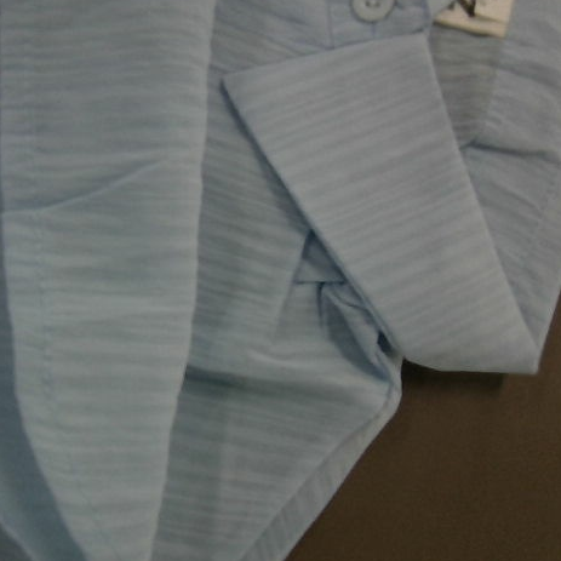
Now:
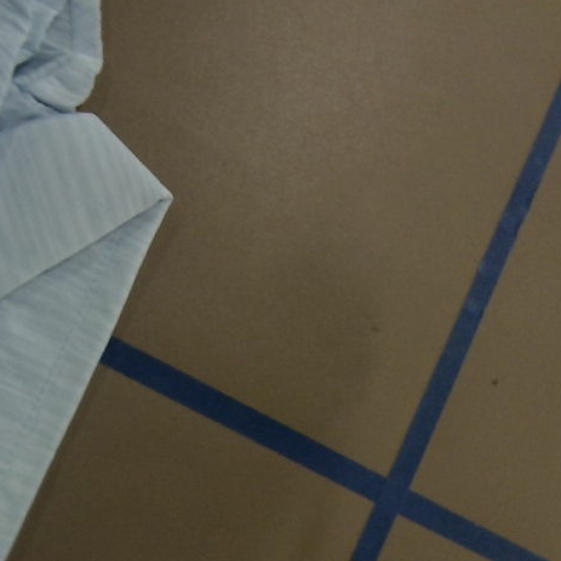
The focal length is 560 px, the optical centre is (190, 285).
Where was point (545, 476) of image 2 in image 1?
out of view
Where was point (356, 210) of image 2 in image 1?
out of view
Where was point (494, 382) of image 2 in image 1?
out of view
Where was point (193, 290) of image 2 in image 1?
out of view
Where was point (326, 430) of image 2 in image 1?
out of view
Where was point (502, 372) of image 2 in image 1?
out of view
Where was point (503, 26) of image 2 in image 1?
out of view
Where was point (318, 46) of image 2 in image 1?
out of view
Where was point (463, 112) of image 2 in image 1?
out of view
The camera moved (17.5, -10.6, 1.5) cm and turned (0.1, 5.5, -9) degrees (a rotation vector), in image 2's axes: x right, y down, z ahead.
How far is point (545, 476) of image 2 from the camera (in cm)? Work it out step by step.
In image 1: out of view, so can't triangulate
Depth by eye ≈ 22.1 cm
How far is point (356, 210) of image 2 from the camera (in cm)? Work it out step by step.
In image 1: out of view, so can't triangulate
Depth by eye ≈ 20.8 cm
